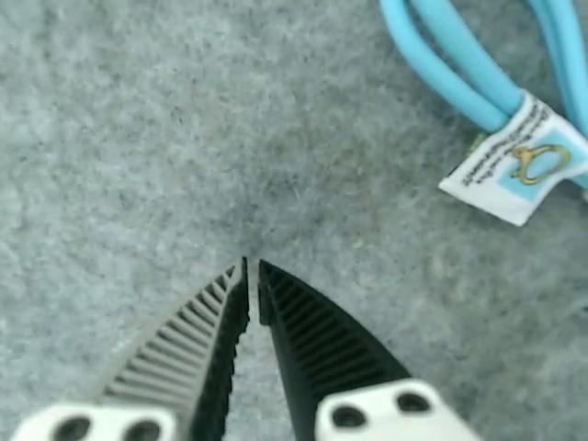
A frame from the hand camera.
Camera distance of pixel column 348, row 352?
(A) 28.8 centimeters
(B) 9.9 centimeters
(C) 16.9 centimeters
Answer:
(B) 9.9 centimeters
Camera distance of pixel column 317, row 63?
(A) 7.5 centimeters
(B) 5.2 centimeters
(C) 10.8 centimeters
(D) 3.6 centimeters
Answer:
(C) 10.8 centimeters
Camera distance of pixel column 69, row 153?
(A) 31.1 centimeters
(B) 12.7 centimeters
(C) 19.9 centimeters
Answer:
(B) 12.7 centimeters
Camera distance of pixel column 487, row 277?
(A) 6.0 centimeters
(B) 2.8 centimeters
(C) 12.9 centimeters
(D) 1.3 centimeters
Answer:
(C) 12.9 centimeters
Camera distance of pixel column 147, row 179?
(A) 3.2 centimeters
(B) 13.0 centimeters
(C) 6.4 centimeters
(D) 26.3 centimeters
Answer:
(B) 13.0 centimeters
Camera distance of pixel column 284, row 266?
(A) 7.9 centimeters
(B) 14.1 centimeters
Answer:
(B) 14.1 centimeters
please estimate depth for pixel column 134, row 298
(A) 26.6 centimeters
(B) 14.3 centimeters
(C) 49.7 centimeters
Answer:
(B) 14.3 centimeters
Any idea how far pixel column 147, row 179 is from pixel column 284, row 266?
(A) 2.4 centimeters
(B) 1.1 centimeters
(C) 5.2 centimeters
(D) 0.5 centimeters
Answer:
(C) 5.2 centimeters
